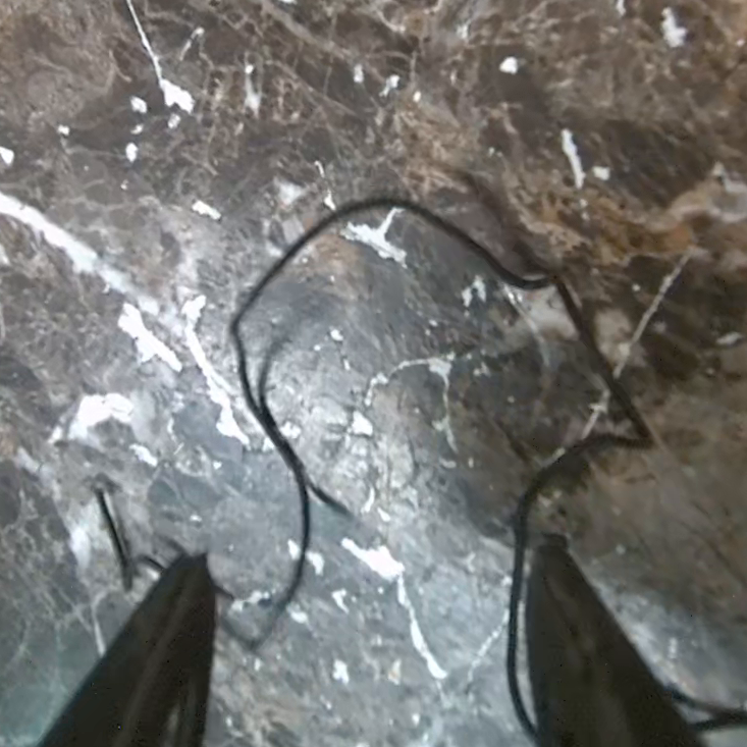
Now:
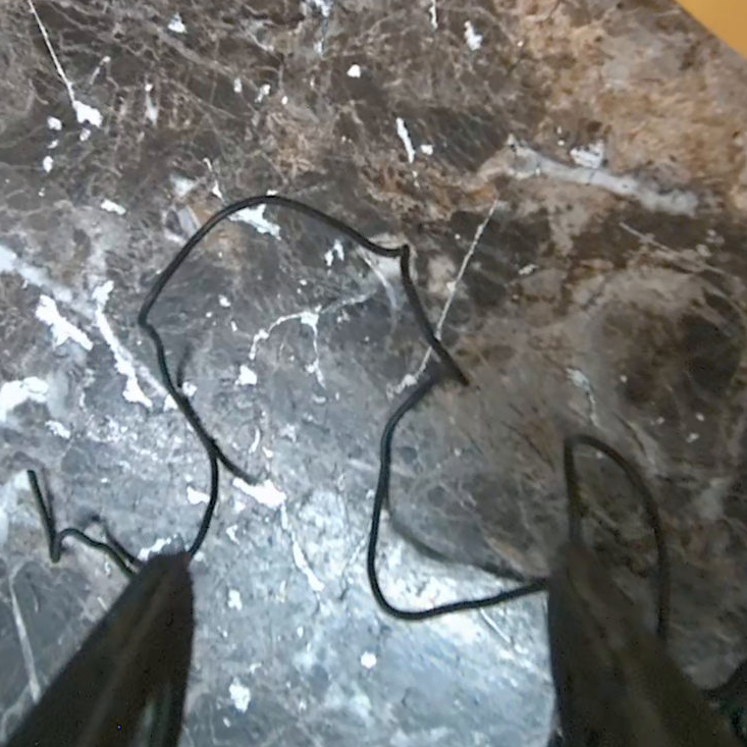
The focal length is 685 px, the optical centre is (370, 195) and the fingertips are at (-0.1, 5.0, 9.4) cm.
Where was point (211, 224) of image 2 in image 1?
[314, 232]
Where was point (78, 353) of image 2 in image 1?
[166, 373]
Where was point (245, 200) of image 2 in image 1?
[357, 206]
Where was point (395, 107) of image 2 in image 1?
[562, 115]
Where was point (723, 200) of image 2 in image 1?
out of view
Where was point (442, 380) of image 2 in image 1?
[606, 461]
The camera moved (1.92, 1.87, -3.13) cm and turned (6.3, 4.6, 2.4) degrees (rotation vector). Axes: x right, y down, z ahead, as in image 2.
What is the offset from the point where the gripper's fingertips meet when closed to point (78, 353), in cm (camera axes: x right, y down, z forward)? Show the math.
In image 1: (166, 373)
Lens distortion: small
Without the rotation = (166, 373) rotated by (-6.3, -4.6, -2.4) degrees = (105, 473)
Shift in y = 473 - 353 = 120 px
Pixels from centre = 473 - 195 = 278 px
Depth = (focal length * move down - pixels from centre * move ahead) / shift = (685 * 1.87 - 278 * (-3.13)) / 120 = (1280.95 - (-870.14)) / 120 = 2151.09 / 120 = 17.9 cm
Right of the camera ≈ -7.6 cm
Down from the camera ≈ 3.9 cm
From the fingertips = (right, down, depth) - fingertips = (-7.6, 3.9, 17.9) - (-0.1, 5.0, 9.4) = (-7.5, -1.1, 8.5) cm
Would the fingertips close on that exact spot? no
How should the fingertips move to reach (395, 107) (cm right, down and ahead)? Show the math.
In image 1: (562, 115)
Lens distortion: small
Without the rotation = (562, 115) rotated by (-6.3, -4.6, -2.4) degrees = (501, 185)
Shift in x = 501 - 395 = 106 px
Pixels from centre = 501 - 370 = 131 px
Depth = (focal length * move right - pixels from centre * move ahead) / shift = (685 * 1.92 - 131 * (-3.13)) / 106 = (1315.2 - (-410.03)) / 106 = 1725.23 / 106 = 16.3 cm
Right of the camera = (x - centre x) * depth / focal length = (395 - 370) * 16.3 / 685 = 0.6 cm
Down from the camera = (y - centre y) * depth / focal length = (107 - 195) * 16.3 / 685 = -2.1 cm
From the fingertips = (right, down, depth) - fingertips = (0.6, -2.1, 16.3) - (-0.1, 5.0, 9.4) = (0.7, -7.1, 6.9) cm
Would the fingertips close on that exact spot? no
